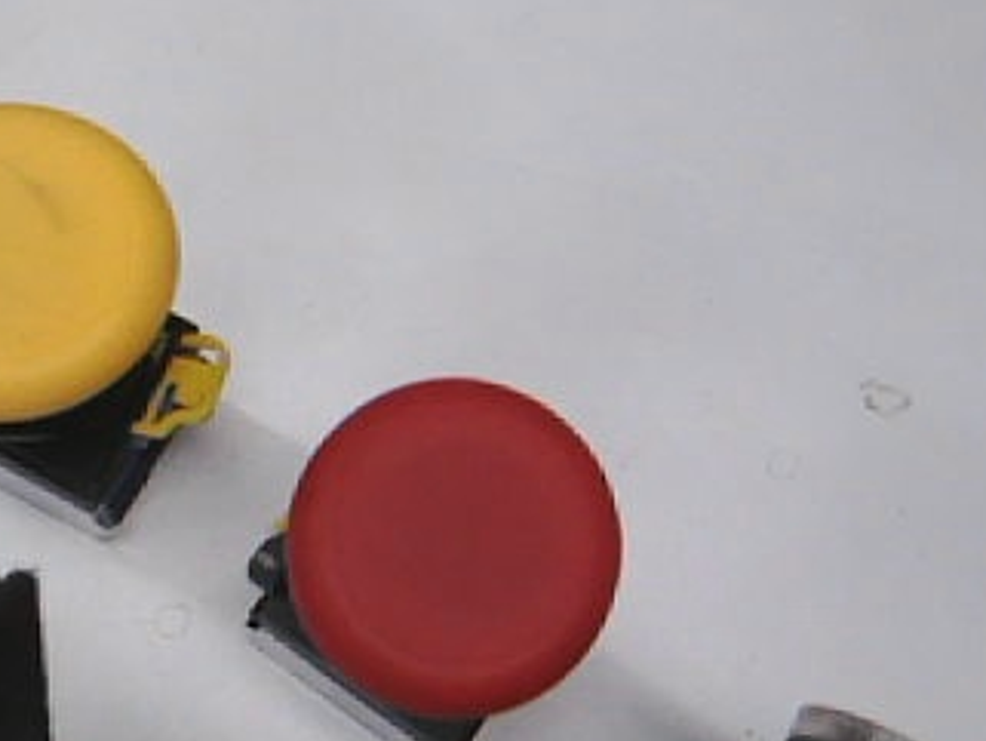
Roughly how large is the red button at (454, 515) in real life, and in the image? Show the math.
Real size ≈ 3.8 cm
Edges: (454, 379), (454, 714)
Size in the image = 714 - 379 = 335 px
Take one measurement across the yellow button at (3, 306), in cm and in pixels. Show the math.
Real size ≈ 3.8 cm
Edges: (3, 106), (3, 419)
Size in the image = 419 - 106 = 313 px
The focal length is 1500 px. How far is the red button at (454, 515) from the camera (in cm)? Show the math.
Depth = focal length × real size / size in the image = 1500 × 3.8 / 335 = 17.0 cm
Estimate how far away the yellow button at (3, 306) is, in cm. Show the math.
Depth = focal length × real size / size in the image = 1500 × 3.8 / 313 = 18.2 cm
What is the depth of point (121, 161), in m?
0.179
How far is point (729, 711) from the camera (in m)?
0.245
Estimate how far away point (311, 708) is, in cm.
23.3
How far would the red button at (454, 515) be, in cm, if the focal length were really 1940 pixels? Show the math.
Depth = focal length × real size / size in the image = 1940 × 3.8 / 335 = 22.0 cm
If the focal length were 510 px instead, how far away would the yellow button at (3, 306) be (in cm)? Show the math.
Depth = focal length × real size / size in the image = 510 × 3.8 / 313 = 6.2 cm
